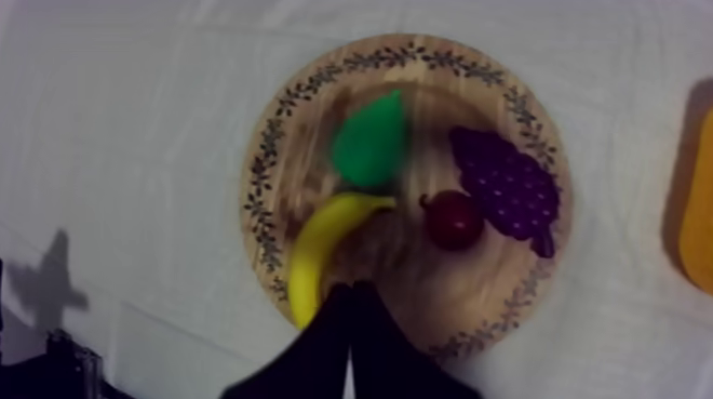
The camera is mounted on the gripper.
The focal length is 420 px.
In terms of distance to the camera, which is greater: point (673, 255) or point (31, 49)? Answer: point (31, 49)
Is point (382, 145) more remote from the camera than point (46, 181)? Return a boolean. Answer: false
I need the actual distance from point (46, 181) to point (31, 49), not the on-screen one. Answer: 23 cm
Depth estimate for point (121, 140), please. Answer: 44 cm
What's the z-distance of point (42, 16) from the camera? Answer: 49 cm
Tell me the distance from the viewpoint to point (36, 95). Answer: 48 cm
